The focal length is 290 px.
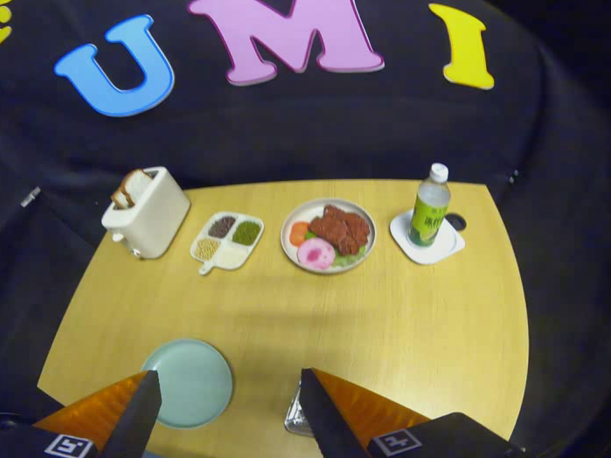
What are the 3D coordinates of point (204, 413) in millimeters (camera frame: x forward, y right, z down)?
(370, -155, 363)

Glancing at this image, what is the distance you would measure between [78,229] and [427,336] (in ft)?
4.355

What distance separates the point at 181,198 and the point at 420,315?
26.26 inches

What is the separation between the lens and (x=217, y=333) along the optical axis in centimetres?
49.4

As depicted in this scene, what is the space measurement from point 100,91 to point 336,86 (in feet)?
2.011

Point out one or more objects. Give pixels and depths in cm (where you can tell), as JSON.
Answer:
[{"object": "wire cutlery holder", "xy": [296, 416]}, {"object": "white toaster", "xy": [146, 211], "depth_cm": 59.6}, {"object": "pale green plate", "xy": [189, 382], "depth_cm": 41.7}, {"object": "green bottle", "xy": [430, 207], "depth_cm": 47.5}, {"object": "wooden table", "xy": [408, 334], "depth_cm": 44.6}]

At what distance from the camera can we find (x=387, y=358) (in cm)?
42.0

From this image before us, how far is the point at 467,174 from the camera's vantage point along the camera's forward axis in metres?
0.791

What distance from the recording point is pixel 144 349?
0.479 meters

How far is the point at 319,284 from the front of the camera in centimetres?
54.9

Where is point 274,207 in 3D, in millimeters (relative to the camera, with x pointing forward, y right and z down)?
(744, -78, -64)

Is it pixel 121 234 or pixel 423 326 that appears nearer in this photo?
pixel 423 326

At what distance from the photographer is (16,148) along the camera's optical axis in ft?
2.040

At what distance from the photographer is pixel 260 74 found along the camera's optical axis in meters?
0.580

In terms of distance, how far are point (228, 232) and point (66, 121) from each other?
0.681 metres

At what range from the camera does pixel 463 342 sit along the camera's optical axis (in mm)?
413

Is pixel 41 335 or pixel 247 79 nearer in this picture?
pixel 247 79

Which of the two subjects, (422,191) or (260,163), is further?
(260,163)
